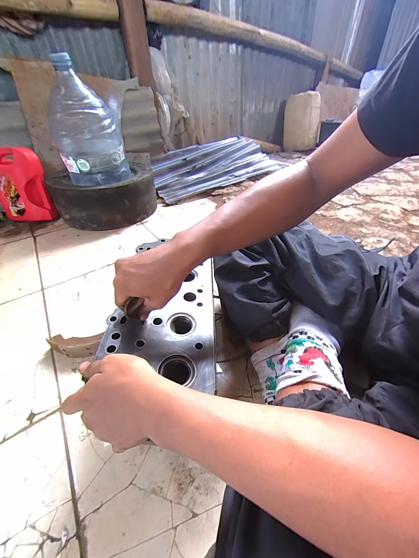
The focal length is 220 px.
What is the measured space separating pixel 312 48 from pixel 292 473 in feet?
8.751

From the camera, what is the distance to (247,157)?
1.486 meters

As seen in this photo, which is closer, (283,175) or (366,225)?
(283,175)

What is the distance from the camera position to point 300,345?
1.180 feet

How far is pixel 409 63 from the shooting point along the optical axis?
0.717 feet

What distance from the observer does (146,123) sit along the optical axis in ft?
4.064

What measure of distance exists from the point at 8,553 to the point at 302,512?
0.384 meters

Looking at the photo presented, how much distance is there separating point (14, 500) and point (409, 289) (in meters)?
0.610

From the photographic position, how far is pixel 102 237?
0.896m

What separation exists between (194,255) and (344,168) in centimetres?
23.4

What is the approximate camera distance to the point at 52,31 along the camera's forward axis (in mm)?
882

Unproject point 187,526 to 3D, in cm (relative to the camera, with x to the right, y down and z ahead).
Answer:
(-2.8, 32.2, 29.2)

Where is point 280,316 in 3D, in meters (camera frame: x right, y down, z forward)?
(0.121, 0.064, 0.383)

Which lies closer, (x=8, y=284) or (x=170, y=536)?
(x=170, y=536)

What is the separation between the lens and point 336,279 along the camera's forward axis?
0.402 meters

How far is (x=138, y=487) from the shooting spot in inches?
12.66

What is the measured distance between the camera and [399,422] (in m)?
0.233

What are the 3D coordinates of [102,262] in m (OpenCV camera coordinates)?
(-0.363, -0.057, 0.763)

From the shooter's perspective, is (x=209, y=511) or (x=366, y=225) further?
(x=366, y=225)

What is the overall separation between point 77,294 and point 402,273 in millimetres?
742

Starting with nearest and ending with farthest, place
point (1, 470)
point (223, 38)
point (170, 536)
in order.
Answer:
point (170, 536), point (1, 470), point (223, 38)

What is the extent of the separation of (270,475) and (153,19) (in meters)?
1.648

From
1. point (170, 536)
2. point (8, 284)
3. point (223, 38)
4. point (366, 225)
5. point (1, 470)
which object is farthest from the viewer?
point (223, 38)
